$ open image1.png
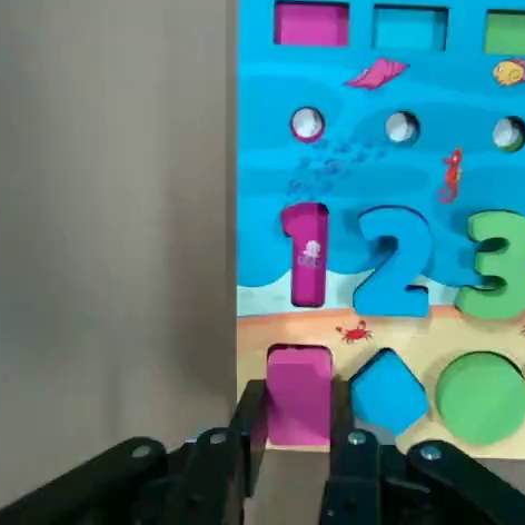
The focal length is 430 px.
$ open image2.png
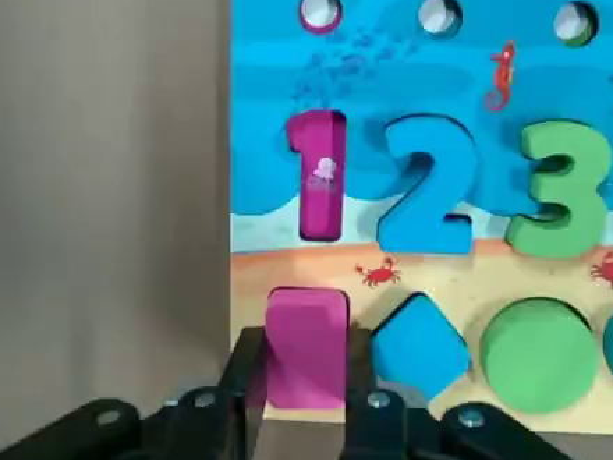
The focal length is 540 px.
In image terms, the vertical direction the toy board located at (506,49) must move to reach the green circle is down.
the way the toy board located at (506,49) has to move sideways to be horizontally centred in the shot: left.
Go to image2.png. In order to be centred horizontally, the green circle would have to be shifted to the left.
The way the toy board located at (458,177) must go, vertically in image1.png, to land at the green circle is down.
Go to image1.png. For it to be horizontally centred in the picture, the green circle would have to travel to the left.
